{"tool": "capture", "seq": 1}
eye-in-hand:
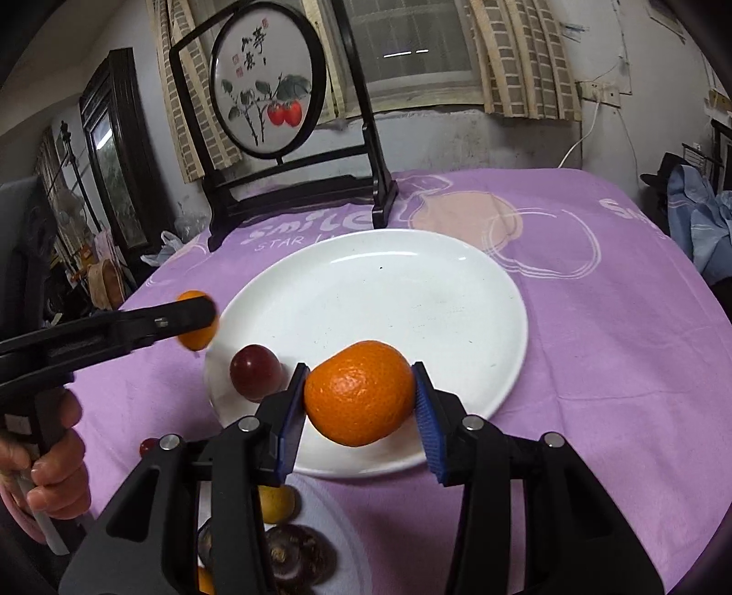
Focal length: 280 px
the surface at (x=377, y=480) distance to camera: 5 inches
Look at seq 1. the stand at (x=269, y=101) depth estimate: 14 inches
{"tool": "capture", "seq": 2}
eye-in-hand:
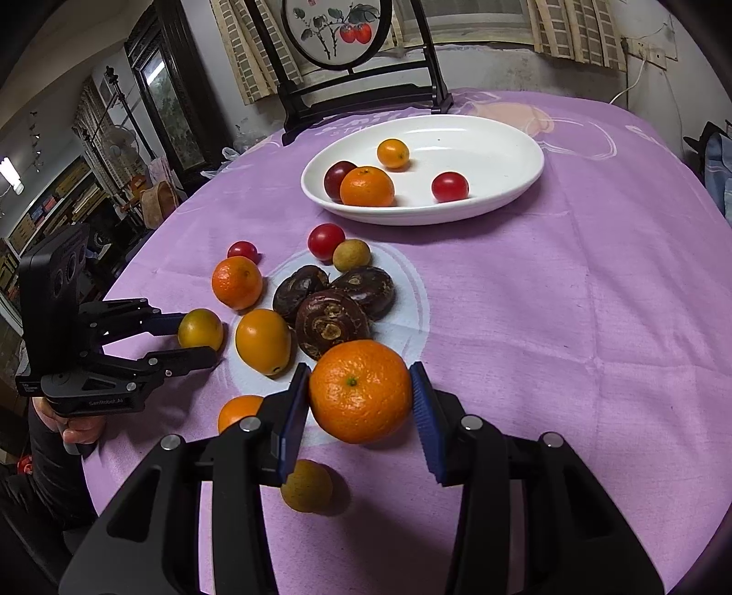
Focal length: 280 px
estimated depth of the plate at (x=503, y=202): 7 inches
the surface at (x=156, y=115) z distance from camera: 46 inches
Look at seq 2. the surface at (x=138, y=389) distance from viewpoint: 5 inches
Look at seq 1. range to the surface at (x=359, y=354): 4 inches
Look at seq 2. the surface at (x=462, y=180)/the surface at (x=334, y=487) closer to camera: The surface at (x=334, y=487)
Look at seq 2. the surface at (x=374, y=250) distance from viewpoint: 9 inches
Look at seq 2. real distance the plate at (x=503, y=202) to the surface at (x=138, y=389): 11 inches
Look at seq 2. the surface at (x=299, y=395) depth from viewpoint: 4 inches
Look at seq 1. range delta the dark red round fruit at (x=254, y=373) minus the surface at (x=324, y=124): -29 inches
